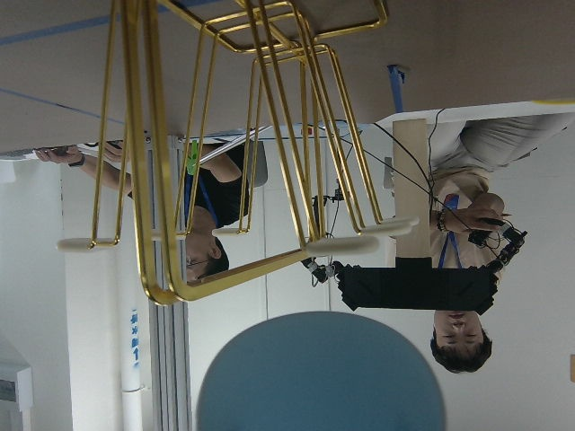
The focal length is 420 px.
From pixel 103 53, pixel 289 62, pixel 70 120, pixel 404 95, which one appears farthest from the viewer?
pixel 70 120

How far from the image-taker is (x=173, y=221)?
151 mm

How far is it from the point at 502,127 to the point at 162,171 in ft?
5.180

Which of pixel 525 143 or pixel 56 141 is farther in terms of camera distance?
pixel 525 143

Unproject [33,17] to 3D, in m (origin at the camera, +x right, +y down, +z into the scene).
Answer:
(-0.176, -0.139, 0.288)

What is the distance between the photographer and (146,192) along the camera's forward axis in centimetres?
15.4

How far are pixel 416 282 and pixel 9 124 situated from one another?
1037mm

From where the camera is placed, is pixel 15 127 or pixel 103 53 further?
pixel 15 127

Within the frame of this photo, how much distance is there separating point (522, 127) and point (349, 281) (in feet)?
2.642

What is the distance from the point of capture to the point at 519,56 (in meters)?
0.393

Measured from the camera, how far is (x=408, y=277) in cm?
121.5

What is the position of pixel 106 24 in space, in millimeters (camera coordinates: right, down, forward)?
(-132, -140, 303)

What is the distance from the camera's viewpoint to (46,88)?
44.3cm

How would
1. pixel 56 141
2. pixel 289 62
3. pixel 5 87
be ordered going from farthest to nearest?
pixel 56 141
pixel 5 87
pixel 289 62

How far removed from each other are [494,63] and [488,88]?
9.6 centimetres

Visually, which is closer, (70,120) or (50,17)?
(50,17)

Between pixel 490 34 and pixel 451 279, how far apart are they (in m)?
0.956

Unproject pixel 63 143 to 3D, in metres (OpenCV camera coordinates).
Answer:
(-0.413, -0.136, 0.767)

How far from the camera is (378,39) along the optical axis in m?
0.347

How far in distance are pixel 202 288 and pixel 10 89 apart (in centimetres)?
41.4

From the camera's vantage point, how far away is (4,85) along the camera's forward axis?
0.429 m

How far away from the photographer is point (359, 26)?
0.317 metres

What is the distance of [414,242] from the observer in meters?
1.208
